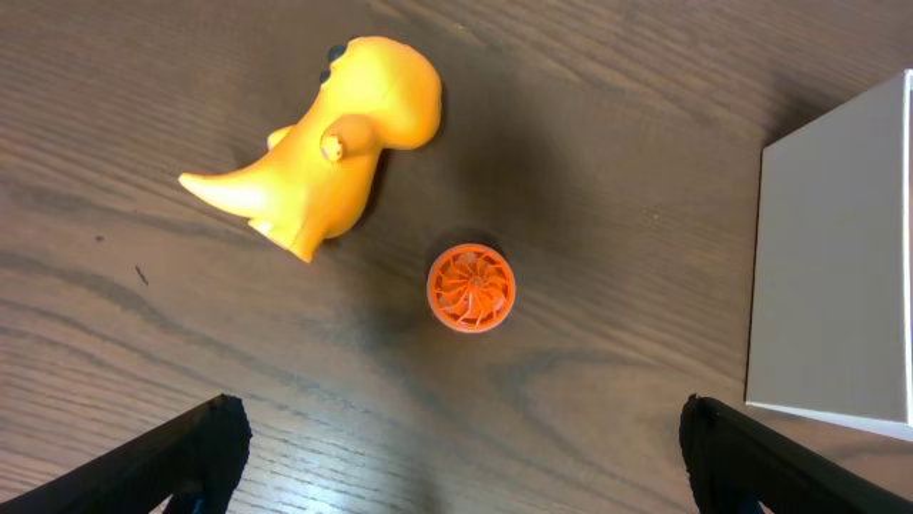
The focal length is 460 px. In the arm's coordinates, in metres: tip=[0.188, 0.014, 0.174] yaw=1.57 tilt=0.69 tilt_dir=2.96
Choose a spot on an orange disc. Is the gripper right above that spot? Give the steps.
Orange disc: pixel (471, 277)
Where the gripper would land: (413, 383)
Gap right in the image ≈ 0.030 m
Gap up in the image ≈ 0.060 m
Image right, in the arm's axes = (cos(yaw), sin(yaw)) = (cos(1.57), sin(1.57)) = (0.001, 1.000)
Image up, in the arm's axes = (-sin(yaw), cos(yaw)) = (-1.000, 0.001)
Move = gap right × image right + gap up × image up = 0.030 × (0.001, 1.000) + 0.060 × (-1.000, 0.001) = (-0.060, 0.030) m
Target = tip + move = (0.188, 0.014) + (-0.060, 0.030) = (0.128, 0.044) m
Distance to move = √((-0.060)² + 0.030²) = 0.067 m
Lined up (within 0.02 m)? 0.067 ≥ 0.02, so no
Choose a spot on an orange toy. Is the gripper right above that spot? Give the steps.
Orange toy: pixel (300, 192)
Where the gripper would land: (413, 383)
Gap right in the image ≈ -0.062 m
Gap up in the image ≈ 0.095 m
Image right, in the arm's axes = (cos(yaw), sin(yaw)) = (cos(1.57), sin(1.57)) = (0.001, 1.000)
Image up, in the arm's axes = (-sin(yaw), cos(yaw)) = (-1.000, 0.001)
Move = gap right × image right + gap up × image up = -0.062 × (0.001, 1.000) + 0.095 × (-1.000, 0.001) = (-0.095, -0.062) m
Target = tip + move = (0.188, 0.014) + (-0.095, -0.062) = (0.093, -0.048) m
Distance to move = √((-0.095)² + (-0.062)²) = 0.113 m
Lined up (within 0.02 m)? 0.113 ≥ 0.02, so no
